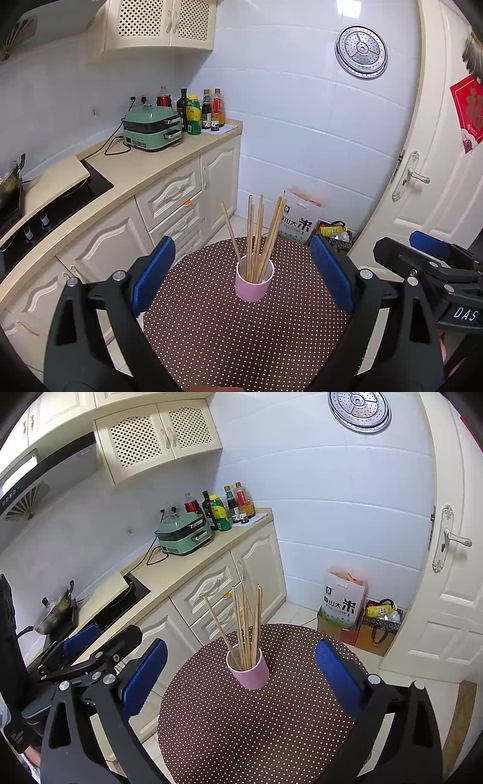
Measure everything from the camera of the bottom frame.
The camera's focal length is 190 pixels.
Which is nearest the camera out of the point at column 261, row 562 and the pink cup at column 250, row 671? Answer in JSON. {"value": "pink cup at column 250, row 671"}
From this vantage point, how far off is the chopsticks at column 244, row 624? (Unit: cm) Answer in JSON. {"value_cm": 39.4}
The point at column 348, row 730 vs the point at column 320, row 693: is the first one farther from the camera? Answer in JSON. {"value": false}
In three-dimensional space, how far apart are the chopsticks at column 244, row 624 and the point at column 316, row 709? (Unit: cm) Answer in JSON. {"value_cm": 26.0}
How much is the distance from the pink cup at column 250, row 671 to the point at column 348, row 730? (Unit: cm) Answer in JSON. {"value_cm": 26.3}
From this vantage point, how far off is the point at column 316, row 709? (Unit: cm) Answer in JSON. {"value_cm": 32.4}
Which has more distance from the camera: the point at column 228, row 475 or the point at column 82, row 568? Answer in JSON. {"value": "point at column 228, row 475"}
